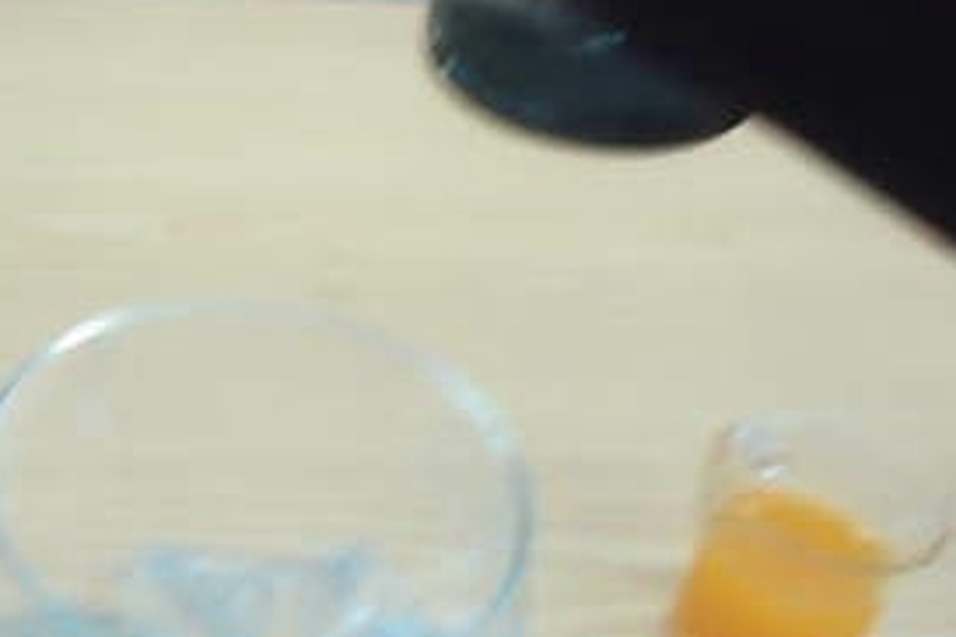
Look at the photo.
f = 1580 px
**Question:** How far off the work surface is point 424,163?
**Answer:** 0.0 centimeters

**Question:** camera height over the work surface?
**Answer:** 31.9 centimeters

